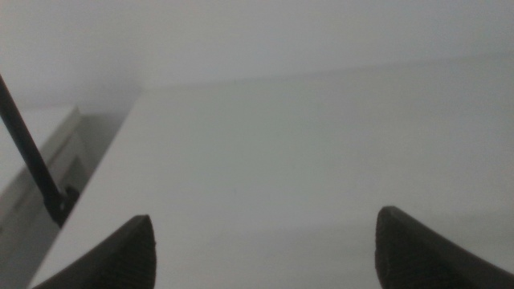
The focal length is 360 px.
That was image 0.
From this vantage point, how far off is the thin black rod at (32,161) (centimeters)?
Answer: 43.6 centimetres
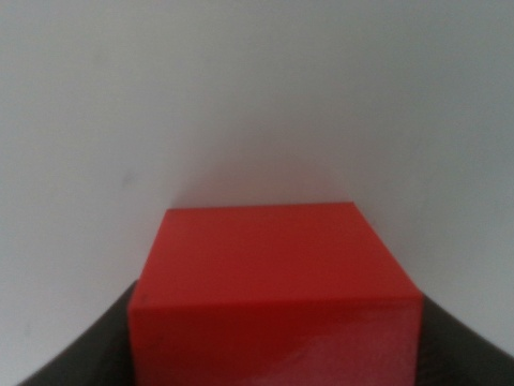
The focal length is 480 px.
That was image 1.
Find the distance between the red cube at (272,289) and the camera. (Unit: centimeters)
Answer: 8.9 centimetres
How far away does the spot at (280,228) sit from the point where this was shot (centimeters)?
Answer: 11.8 centimetres
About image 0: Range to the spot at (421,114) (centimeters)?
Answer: 48.0 centimetres
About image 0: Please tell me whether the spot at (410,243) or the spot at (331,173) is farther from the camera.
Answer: The spot at (331,173)
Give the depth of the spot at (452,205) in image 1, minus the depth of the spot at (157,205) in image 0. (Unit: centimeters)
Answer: -23.1 centimetres
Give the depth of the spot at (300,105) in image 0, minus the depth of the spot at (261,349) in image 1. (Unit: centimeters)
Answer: 45.4 centimetres
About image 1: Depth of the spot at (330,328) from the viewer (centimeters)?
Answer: 8.7 centimetres
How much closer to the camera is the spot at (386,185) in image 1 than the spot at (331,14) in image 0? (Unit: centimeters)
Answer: 45.3 centimetres
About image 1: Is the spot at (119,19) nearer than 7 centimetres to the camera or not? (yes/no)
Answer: No
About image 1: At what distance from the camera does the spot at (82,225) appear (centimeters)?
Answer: 13.2 centimetres
